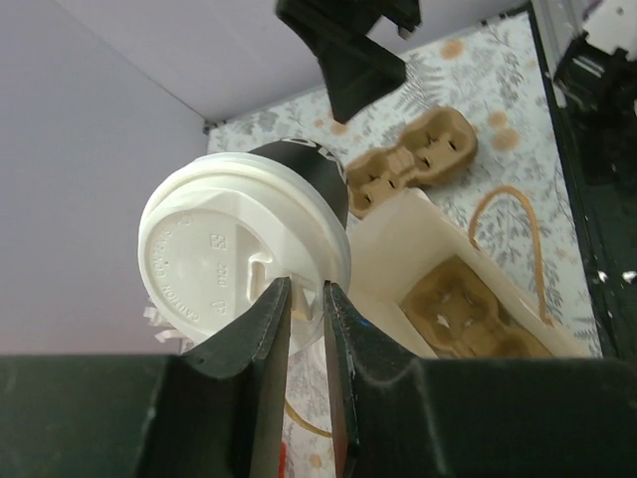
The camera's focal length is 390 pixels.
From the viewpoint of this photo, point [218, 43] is 0.775 m away.
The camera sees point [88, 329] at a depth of 0.670 m.
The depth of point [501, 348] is 0.475 m.
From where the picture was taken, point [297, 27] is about 0.246 m away.
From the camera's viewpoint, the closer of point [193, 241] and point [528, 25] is point [193, 241].
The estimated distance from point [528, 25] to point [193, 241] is 0.722 m.
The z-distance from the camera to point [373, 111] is 0.736 m.
